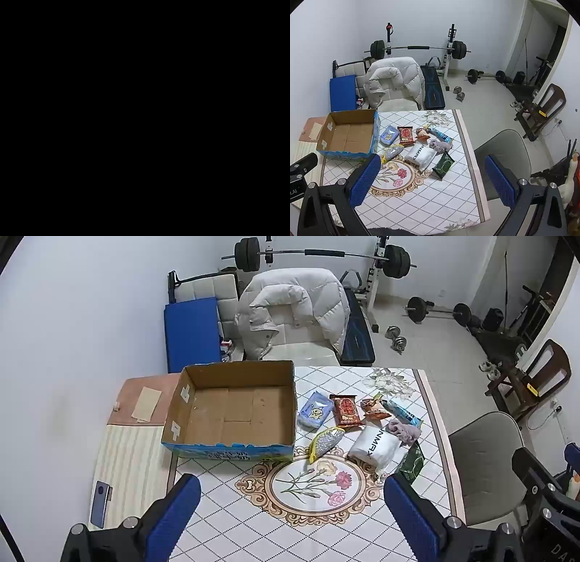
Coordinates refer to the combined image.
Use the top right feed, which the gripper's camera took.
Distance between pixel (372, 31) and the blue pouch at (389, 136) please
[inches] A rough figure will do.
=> 82 in
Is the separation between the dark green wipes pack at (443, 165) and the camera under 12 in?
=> no
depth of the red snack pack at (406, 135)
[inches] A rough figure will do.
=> 26 in
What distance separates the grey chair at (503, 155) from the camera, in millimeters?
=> 659 mm
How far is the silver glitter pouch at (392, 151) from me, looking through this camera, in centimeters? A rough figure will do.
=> 58 cm
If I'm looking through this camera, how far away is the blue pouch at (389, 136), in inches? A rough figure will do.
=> 25 in
